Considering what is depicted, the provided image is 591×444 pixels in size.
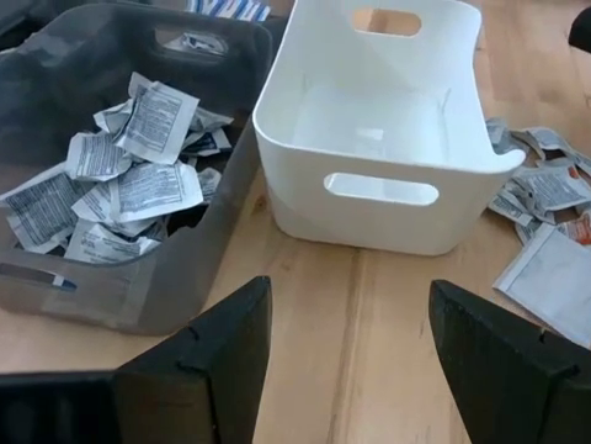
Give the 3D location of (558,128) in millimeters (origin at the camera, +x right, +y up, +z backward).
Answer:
(244, 86, -355)

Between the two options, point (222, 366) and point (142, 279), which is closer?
point (222, 366)

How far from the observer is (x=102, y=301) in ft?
0.598

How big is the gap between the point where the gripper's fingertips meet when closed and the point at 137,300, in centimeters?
11.3

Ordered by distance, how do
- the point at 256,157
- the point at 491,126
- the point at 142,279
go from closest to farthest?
1. the point at 142,279
2. the point at 256,157
3. the point at 491,126

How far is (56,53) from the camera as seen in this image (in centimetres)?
26.7

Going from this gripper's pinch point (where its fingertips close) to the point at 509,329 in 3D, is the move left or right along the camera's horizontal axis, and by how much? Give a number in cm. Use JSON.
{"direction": "right", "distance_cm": 2.4}

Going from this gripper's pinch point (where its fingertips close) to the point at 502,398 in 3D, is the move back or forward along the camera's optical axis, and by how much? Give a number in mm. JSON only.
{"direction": "back", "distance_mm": 39}

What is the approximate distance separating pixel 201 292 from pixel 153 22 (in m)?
0.196

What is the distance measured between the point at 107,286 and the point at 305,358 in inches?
4.38

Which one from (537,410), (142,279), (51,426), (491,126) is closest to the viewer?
(51,426)

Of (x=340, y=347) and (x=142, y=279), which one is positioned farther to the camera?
(x=340, y=347)

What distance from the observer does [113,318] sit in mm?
198

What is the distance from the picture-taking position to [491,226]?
0.281 metres

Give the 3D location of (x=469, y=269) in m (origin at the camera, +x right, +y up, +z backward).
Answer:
(0.116, -0.031, -0.257)

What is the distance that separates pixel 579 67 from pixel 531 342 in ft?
1.603

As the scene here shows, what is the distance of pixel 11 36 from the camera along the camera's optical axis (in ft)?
1.235

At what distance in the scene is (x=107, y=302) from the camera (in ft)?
0.601

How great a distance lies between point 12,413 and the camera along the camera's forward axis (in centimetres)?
3.7

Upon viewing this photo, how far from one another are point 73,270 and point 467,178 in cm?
17.8

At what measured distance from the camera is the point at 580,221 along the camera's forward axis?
0.921ft

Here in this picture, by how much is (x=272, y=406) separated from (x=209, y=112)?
0.713 ft

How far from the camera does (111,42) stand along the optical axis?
0.971 ft

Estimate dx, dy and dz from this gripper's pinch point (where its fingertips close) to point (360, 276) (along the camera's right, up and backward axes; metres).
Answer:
(0.024, -0.014, -0.141)

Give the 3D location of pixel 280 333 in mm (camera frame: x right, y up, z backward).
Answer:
(-8, -64, -231)
